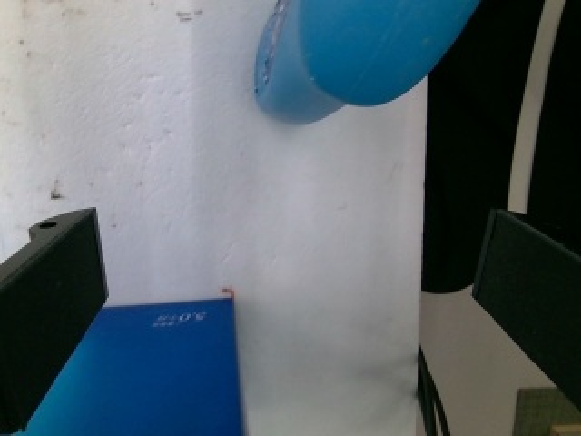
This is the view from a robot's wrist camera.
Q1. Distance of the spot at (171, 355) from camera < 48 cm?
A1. Yep

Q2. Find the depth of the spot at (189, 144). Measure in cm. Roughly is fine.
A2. 26 cm

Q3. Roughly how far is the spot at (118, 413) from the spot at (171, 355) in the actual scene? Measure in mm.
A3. 48 mm

